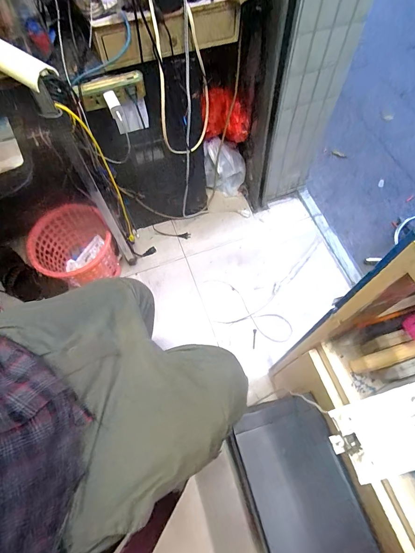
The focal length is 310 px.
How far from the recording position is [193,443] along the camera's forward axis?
1.499ft

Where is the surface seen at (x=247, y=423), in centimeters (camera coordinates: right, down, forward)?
(8.0, 29.4, 62.4)

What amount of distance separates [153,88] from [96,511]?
86.5 cm

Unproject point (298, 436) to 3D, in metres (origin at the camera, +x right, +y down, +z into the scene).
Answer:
(0.173, 0.303, 0.593)

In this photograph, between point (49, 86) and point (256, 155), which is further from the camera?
point (256, 155)

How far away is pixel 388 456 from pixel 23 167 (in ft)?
2.295

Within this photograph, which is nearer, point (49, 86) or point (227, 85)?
point (49, 86)

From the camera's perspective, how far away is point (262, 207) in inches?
55.28

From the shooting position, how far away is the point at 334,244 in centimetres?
128.5

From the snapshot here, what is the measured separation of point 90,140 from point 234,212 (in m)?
0.717

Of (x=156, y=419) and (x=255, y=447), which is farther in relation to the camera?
(x=255, y=447)

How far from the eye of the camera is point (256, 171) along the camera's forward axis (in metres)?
1.251

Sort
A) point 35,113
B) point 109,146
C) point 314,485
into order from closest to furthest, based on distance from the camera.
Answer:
point 314,485 → point 35,113 → point 109,146

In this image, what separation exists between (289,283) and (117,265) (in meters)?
0.675

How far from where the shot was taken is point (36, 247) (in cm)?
106.1

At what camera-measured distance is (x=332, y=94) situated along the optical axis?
984 millimetres

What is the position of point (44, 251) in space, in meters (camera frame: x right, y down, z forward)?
(-0.571, -0.086, 1.098)

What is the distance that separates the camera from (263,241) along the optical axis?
51.47 inches

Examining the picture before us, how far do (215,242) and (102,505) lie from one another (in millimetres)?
1012

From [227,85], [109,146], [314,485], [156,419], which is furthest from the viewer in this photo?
[227,85]

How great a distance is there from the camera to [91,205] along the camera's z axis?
1158 millimetres

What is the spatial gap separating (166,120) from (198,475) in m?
1.116

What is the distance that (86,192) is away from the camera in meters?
1.114
